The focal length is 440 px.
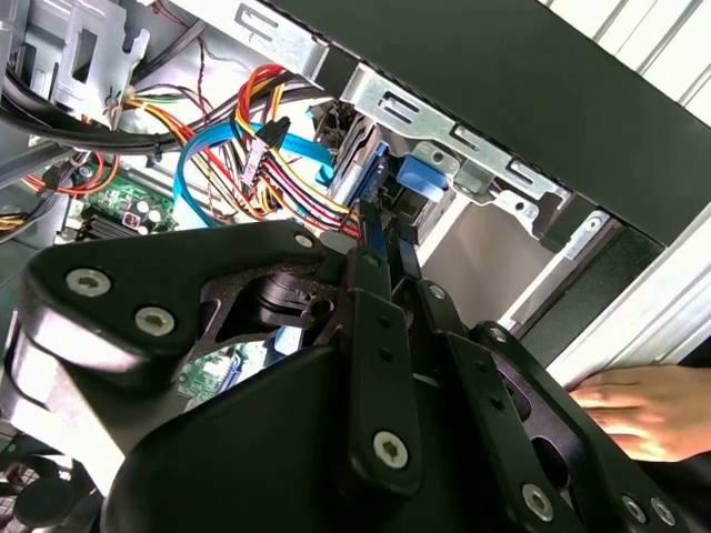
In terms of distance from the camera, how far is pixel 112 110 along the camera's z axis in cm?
24.1

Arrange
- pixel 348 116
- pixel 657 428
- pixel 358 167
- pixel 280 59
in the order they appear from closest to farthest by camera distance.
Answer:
1. pixel 280 59
2. pixel 358 167
3. pixel 348 116
4. pixel 657 428

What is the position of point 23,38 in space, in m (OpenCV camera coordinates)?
(-0.199, -0.136, 0.262)

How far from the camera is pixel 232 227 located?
10.0 centimetres

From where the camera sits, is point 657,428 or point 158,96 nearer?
point 158,96

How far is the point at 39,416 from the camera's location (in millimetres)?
74

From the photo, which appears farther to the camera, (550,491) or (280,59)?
(280,59)

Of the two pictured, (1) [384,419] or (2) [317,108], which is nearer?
(1) [384,419]

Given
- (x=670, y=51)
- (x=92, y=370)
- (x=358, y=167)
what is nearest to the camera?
(x=92, y=370)

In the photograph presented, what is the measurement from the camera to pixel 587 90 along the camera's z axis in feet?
0.420

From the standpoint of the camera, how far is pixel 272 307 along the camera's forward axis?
0.110m

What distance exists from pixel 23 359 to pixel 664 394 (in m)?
0.453

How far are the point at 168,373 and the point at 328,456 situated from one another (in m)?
0.028

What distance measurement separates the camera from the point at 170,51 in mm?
270

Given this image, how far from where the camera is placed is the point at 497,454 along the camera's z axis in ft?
0.231

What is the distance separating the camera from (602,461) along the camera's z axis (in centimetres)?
8.6

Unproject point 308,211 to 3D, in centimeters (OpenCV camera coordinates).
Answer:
(-1.7, -2.0, 16.9)

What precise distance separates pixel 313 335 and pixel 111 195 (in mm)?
262

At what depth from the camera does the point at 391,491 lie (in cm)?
5.8

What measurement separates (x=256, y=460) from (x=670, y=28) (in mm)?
348

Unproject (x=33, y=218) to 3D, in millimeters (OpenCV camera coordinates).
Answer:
(-224, -32, 304)

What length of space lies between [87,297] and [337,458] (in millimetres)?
45

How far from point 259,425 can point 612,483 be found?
0.066m
